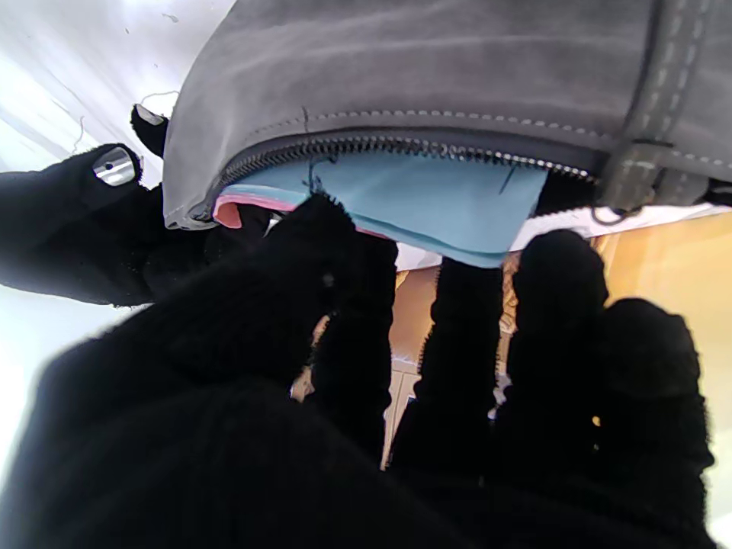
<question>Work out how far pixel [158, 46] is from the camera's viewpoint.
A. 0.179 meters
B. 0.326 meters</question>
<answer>B</answer>
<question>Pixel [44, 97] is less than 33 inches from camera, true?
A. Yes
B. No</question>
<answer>A</answer>
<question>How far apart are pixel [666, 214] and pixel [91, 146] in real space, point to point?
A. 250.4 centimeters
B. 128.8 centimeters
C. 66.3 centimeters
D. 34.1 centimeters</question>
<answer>C</answer>
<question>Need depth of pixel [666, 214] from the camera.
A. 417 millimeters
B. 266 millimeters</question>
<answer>A</answer>
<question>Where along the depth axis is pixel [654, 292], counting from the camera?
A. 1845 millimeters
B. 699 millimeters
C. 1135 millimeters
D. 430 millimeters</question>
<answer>D</answer>
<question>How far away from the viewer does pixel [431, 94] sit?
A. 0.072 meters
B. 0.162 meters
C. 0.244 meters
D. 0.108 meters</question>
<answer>D</answer>
